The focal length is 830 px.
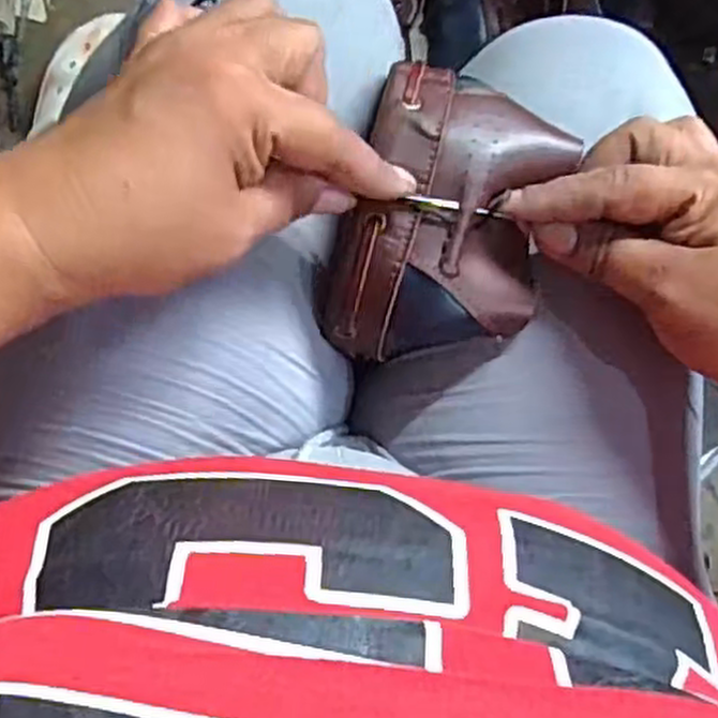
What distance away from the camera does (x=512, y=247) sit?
33.2 cm

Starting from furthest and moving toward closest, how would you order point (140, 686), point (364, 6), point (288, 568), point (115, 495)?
point (364, 6) > point (115, 495) > point (288, 568) > point (140, 686)

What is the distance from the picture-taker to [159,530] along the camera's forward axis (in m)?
0.223

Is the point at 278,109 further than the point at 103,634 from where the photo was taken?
Yes

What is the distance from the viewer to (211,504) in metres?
0.232

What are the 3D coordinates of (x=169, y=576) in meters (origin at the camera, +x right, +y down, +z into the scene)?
(-0.048, 0.055, 0.212)

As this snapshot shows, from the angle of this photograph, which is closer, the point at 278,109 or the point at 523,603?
the point at 523,603

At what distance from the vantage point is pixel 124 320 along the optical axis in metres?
0.306

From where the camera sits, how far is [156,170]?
0.240 m

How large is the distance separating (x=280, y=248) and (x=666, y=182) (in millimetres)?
144

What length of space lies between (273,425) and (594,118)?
18.9cm

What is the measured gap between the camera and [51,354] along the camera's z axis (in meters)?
0.312

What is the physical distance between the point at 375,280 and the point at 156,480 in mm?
118

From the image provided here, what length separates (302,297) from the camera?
1.094ft

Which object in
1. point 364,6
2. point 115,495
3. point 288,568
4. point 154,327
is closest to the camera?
point 288,568

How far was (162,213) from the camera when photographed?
24.4 centimetres

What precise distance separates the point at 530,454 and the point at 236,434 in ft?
0.400

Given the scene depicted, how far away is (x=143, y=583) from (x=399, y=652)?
6.9 cm

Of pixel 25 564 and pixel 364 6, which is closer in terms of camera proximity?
pixel 25 564

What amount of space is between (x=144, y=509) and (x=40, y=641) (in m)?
0.069

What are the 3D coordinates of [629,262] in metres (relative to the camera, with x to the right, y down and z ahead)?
(0.100, -0.036, 0.306)

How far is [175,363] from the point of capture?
0.312m

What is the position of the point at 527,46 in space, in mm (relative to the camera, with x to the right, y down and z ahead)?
(79, -146, 385)
